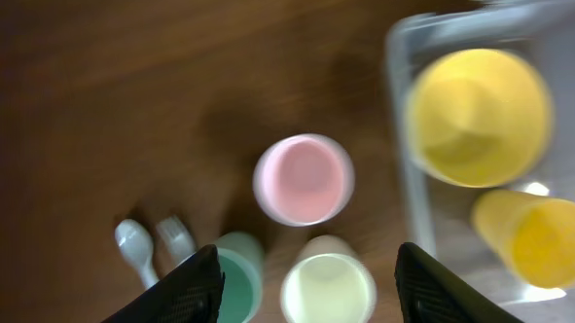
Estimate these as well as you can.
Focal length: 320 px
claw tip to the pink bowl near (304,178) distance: 249 millimeters
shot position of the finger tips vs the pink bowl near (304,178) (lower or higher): lower
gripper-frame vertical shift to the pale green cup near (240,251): 137 millimeters down
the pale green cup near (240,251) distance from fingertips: 210 millimeters
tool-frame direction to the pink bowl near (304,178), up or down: down
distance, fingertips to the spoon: 337 millimeters
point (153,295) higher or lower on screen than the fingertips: lower
